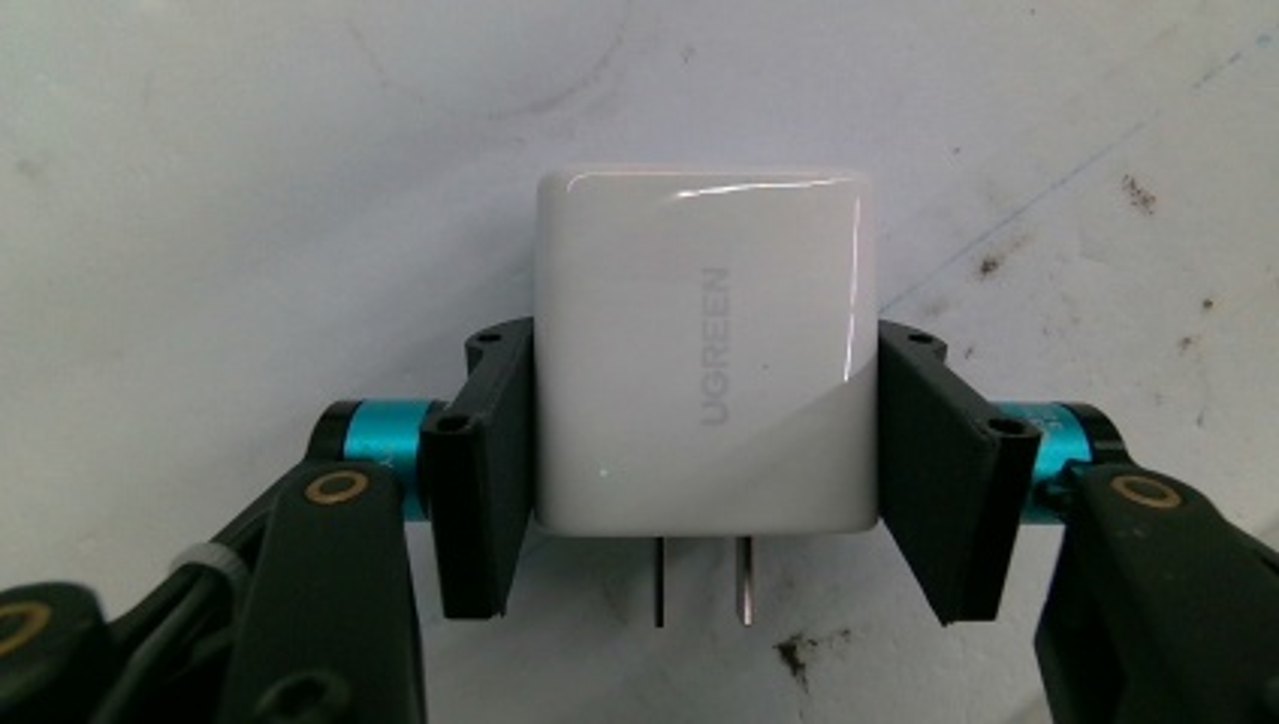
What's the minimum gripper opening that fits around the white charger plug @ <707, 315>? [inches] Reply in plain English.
I'd put it at 1.6 inches.

